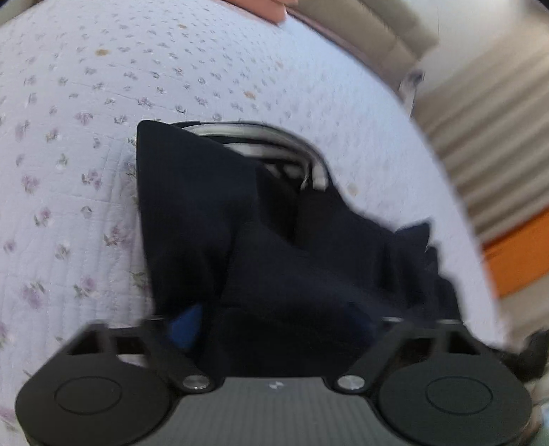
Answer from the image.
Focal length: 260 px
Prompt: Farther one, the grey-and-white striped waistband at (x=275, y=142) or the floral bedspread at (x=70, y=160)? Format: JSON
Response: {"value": "grey-and-white striped waistband"}

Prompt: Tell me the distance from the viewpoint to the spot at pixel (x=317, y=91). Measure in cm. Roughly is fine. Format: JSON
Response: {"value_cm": 56}

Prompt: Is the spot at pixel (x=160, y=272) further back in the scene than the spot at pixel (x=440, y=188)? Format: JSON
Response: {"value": false}

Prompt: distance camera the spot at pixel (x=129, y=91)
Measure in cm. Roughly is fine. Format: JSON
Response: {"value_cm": 23}

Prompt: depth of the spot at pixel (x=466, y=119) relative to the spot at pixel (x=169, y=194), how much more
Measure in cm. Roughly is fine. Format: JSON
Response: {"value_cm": 142}

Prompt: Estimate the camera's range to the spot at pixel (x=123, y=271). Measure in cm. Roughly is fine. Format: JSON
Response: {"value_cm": 15}

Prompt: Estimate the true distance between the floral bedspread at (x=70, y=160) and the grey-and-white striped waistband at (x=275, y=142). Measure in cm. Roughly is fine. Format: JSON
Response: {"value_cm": 17}

